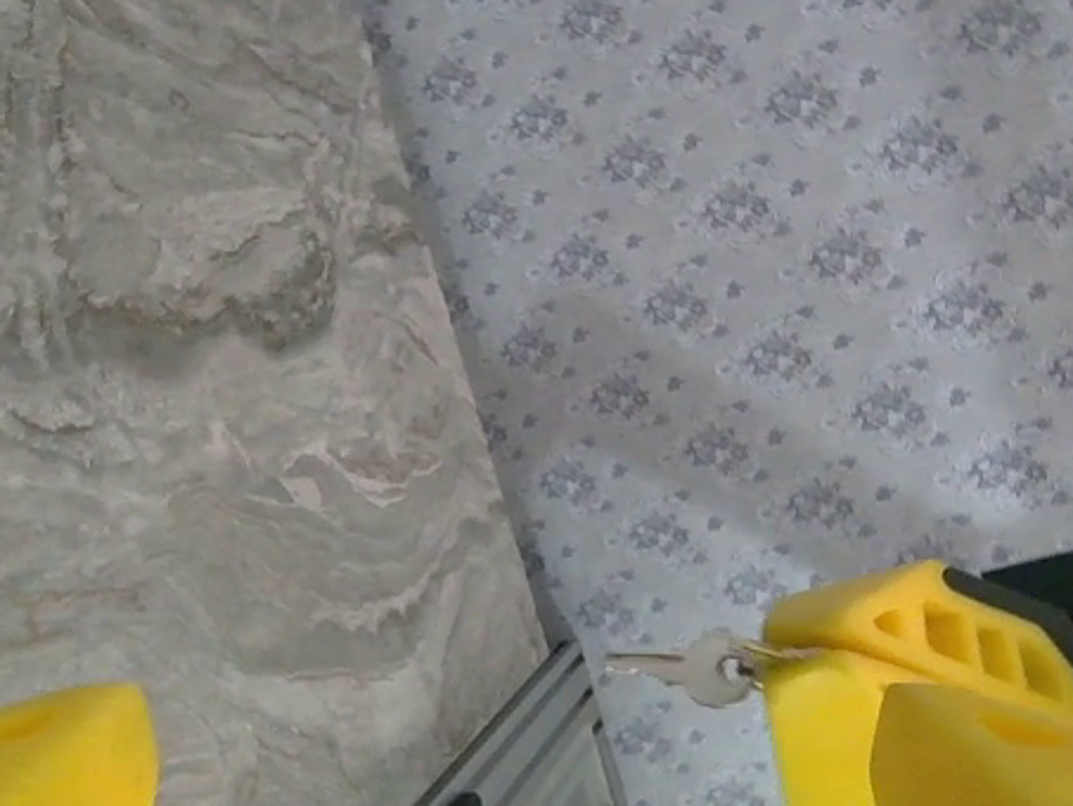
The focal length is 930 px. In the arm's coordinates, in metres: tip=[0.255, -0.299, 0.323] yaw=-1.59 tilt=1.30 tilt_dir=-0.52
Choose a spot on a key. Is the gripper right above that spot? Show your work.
Key: pixel (716, 669)
Going straight down, the gripper lands: left of the image
Gap right in the image: about 0.084 m
Gap up in the image: about 0.027 m
Image right, in the arm's axes = (cos(yaw), sin(yaw)) = (cos(-1.59), sin(-1.59)) = (-0.019, -1.000)
Image up, in the arm's axes = (-sin(yaw), cos(yaw)) = (1.000, -0.019)
Move = gap right * image right + gap up * image up = 0.084 * (-0.019, -1.000) + 0.027 * (1.000, -0.019) = (0.025, -0.085) m
Target = tip + move = (0.255, -0.299) + (0.025, -0.085) = (0.280, -0.384) m
Distance to move = sqrt(0.025^2 + (-0.085)^2) = 0.089 m
Lined up (within 0.02 m)? 0.089 >= 0.02, so no
